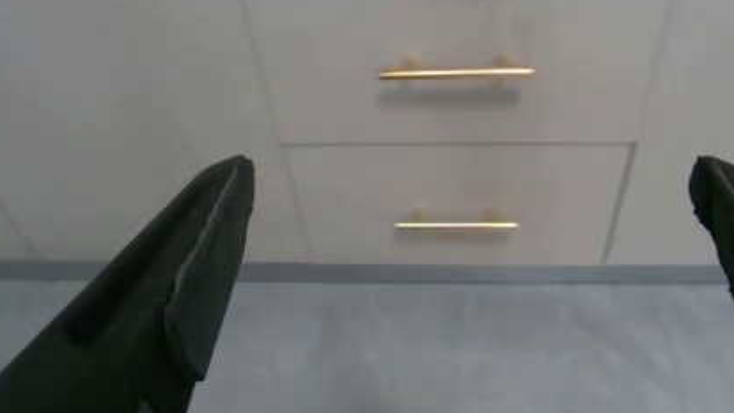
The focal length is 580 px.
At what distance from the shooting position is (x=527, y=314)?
0.83 m

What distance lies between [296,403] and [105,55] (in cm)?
49.3

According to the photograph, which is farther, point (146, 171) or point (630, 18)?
point (146, 171)

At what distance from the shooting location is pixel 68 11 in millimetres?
617

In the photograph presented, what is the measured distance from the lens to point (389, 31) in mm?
592

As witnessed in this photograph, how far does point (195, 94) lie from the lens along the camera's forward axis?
0.68m

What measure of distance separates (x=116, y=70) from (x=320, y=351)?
0.45 m

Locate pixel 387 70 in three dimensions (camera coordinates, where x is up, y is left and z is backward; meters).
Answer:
(0.148, -0.023, -0.626)

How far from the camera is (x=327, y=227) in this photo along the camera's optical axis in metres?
0.82

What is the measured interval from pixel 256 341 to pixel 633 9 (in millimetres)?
660

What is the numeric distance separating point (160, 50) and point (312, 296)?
1.385 ft

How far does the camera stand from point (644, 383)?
2.457 feet

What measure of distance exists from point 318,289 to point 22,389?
839 mm

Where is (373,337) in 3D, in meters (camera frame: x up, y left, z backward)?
(-0.189, -0.012, -0.845)

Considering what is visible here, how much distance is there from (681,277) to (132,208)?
0.81 m

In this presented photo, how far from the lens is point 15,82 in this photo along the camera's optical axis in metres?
0.69

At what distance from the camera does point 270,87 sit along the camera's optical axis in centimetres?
65.6

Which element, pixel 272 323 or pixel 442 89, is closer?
pixel 442 89

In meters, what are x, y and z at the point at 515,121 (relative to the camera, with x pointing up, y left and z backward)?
(0.099, -0.173, -0.657)

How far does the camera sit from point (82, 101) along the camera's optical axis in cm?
70.5

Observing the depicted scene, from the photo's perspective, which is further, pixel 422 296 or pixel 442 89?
pixel 422 296
